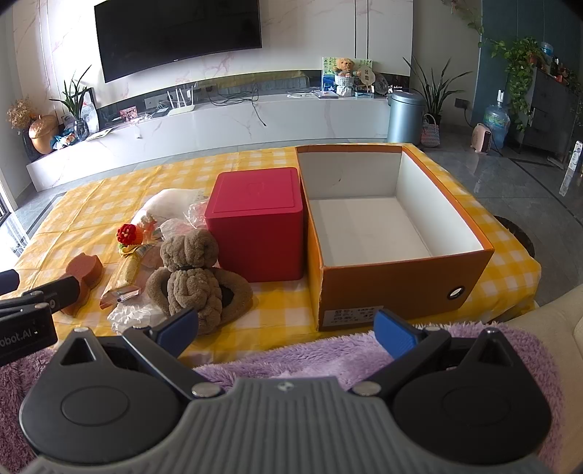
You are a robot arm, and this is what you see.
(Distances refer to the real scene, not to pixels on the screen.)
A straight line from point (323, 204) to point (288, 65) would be 1669 millimeters long.
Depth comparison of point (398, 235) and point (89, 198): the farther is point (89, 198).
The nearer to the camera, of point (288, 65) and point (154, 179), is point (154, 179).
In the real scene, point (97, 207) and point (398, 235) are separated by 686 millimeters, point to point.
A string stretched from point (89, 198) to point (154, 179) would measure 210 millimeters.
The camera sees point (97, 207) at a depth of 565 millimeters.
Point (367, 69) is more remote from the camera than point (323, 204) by 1143 millimeters.
